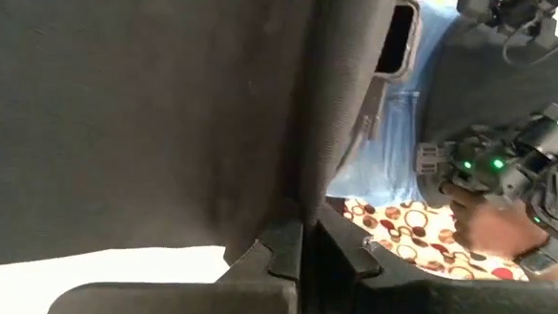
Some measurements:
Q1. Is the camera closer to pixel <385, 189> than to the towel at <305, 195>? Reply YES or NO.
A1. NO.

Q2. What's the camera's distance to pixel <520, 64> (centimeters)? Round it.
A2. About 58 centimeters.

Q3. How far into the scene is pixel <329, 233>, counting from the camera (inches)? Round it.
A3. I'd estimate 3 inches.

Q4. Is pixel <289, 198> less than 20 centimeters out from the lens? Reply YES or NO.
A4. YES.

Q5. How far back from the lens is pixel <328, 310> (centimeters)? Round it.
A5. It's roughly 7 centimeters from the lens.

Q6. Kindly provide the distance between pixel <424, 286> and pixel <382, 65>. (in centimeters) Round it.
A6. Straight line: 18 centimeters.

